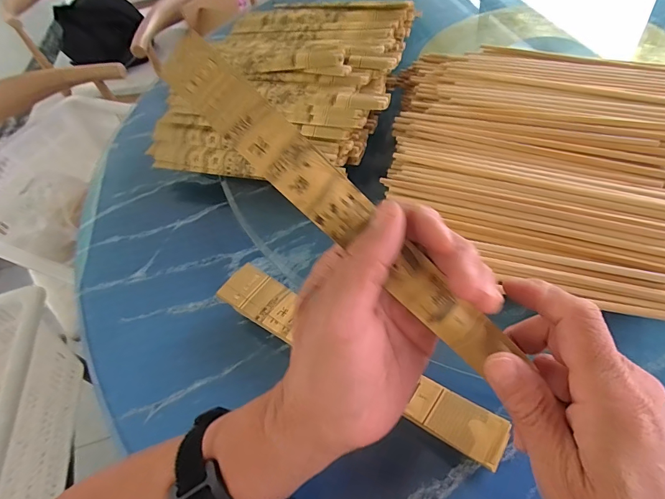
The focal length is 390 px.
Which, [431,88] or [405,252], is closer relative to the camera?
[405,252]

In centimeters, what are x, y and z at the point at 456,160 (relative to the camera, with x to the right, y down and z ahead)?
(13.3, -9.4, 40.7)

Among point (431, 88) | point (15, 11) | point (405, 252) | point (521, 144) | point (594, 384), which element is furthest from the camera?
point (15, 11)

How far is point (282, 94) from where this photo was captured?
493 millimetres

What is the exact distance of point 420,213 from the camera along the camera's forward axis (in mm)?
197

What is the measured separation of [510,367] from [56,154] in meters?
1.128

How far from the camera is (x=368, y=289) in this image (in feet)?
0.627

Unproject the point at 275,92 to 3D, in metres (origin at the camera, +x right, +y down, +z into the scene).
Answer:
(-0.068, -0.194, 0.494)

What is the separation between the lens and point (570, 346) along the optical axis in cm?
18.1

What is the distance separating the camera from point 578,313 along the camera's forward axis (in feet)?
0.597

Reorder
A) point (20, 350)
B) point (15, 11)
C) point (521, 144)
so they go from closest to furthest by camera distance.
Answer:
point (521, 144) < point (20, 350) < point (15, 11)

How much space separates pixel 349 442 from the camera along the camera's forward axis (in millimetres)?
212

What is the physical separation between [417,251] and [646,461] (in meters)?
0.135

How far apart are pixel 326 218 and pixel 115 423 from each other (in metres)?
0.298

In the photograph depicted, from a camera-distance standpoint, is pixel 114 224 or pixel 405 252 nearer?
pixel 405 252

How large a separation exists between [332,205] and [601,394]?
6.05 inches

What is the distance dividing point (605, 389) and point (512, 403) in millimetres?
42

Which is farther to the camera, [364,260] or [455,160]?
[455,160]

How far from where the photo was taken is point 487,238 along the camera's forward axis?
0.361 meters

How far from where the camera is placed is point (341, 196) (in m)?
0.209

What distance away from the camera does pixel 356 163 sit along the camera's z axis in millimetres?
474

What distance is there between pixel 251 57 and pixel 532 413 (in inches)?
21.02

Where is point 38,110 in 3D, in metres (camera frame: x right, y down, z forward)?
(-0.700, -0.335, 1.014)
